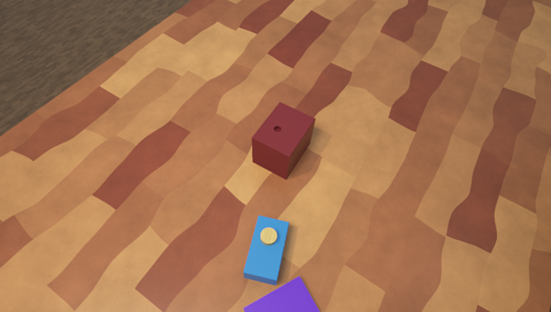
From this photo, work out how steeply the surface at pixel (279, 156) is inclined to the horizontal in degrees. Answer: 90°
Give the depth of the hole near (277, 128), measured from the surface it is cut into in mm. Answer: 5 mm
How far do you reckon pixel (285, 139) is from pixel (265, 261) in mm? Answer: 142 mm
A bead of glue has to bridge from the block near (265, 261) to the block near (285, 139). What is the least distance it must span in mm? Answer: 66 mm
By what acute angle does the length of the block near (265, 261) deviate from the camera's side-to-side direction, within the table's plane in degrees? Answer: 78°
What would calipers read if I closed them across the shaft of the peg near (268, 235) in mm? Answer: 18 mm
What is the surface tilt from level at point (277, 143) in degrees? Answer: 0°
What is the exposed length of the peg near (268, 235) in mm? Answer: 7 mm
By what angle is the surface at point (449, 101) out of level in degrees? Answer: 0°
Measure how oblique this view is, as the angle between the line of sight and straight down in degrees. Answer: 33°
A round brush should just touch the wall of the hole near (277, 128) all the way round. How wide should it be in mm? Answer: 9 mm
